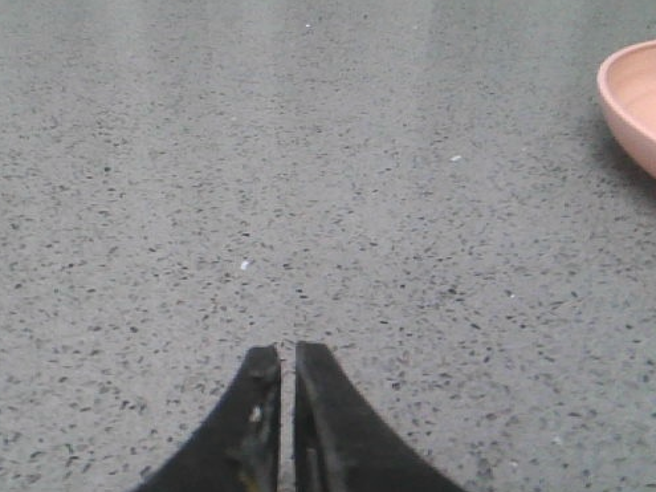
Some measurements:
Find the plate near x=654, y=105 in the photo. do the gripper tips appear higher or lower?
Lower.
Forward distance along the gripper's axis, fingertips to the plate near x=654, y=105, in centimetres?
Approximately 22.3 cm.
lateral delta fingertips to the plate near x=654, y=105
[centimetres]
18.2 cm right.
